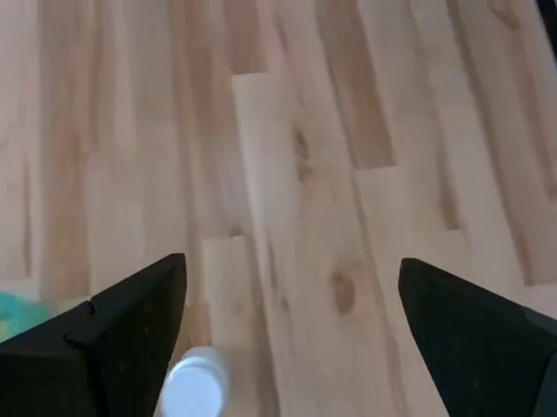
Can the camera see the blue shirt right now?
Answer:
nope
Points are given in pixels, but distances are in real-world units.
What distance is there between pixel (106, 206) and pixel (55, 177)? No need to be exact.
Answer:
50 millimeters
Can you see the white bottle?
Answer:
yep
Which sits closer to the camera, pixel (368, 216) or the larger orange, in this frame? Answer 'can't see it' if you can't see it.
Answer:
can't see it
